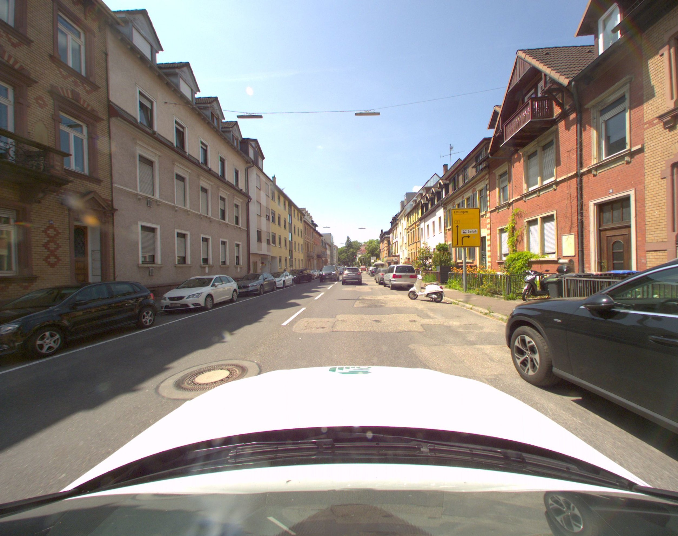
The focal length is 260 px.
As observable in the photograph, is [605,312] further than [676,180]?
No

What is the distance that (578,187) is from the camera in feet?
32.4

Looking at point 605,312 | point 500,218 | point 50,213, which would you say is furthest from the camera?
point 500,218

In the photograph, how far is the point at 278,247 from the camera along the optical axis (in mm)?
34265

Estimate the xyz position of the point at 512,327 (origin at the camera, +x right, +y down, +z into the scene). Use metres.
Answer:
(2.51, 0.85, 3.71)

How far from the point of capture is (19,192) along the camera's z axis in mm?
8189

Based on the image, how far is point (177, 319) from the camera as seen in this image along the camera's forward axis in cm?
936

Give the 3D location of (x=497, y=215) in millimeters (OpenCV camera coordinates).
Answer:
(9890, -3197, 15994)

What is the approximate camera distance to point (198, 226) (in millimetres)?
17204

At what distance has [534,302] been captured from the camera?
345cm

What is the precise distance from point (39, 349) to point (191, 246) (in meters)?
11.9

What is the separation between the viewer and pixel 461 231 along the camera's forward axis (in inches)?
533

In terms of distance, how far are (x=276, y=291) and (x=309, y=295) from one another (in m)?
5.12

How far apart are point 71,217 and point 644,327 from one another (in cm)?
1429

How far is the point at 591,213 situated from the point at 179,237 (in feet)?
64.3

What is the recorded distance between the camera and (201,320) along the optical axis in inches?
347

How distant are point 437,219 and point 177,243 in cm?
2408

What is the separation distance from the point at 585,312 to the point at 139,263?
50.4 ft

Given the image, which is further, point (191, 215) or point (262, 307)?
point (191, 215)

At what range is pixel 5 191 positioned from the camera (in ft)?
25.9

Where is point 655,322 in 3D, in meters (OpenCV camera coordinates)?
(2.46, 0.41, 1.97)

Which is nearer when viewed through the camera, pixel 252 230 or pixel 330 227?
pixel 252 230

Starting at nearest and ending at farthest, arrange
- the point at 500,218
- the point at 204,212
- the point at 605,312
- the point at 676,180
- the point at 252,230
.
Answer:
the point at 605,312
the point at 676,180
the point at 500,218
the point at 204,212
the point at 252,230
